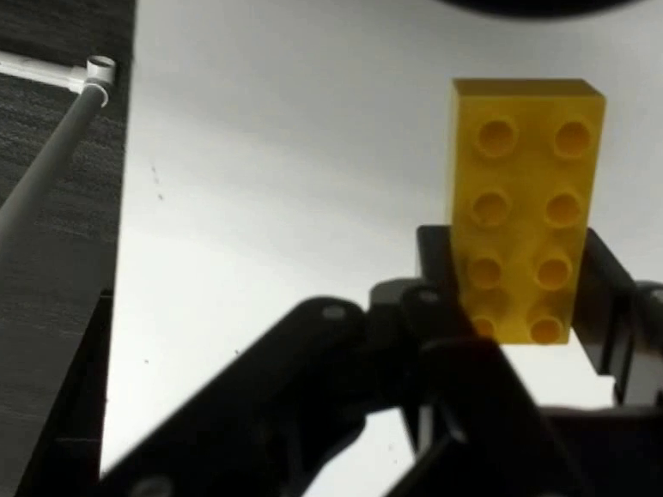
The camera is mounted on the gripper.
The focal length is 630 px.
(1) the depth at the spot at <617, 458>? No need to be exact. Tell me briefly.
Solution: Depth: 8 cm.
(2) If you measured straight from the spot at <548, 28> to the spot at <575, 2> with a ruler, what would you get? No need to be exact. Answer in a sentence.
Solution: It's about 7 cm.
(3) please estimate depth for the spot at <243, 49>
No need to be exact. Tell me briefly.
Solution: 25 cm.
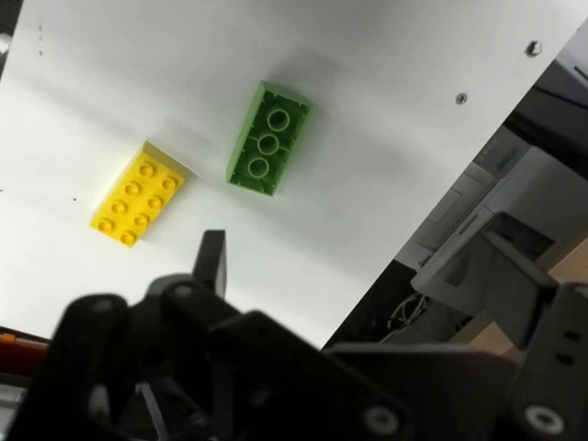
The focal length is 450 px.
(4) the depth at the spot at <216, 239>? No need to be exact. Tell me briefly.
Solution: Depth: 14 cm.
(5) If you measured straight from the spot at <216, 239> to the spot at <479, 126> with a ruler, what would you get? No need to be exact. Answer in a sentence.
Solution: It's about 24 cm.
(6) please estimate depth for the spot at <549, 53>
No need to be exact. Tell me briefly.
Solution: 30 cm.
